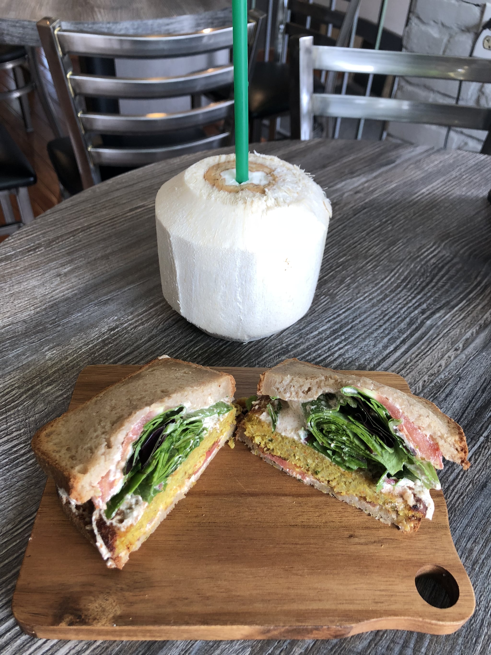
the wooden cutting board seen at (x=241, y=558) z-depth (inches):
14.6
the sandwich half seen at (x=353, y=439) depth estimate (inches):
15.8
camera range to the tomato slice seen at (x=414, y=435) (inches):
15.7
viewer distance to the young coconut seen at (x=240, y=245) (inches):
16.1
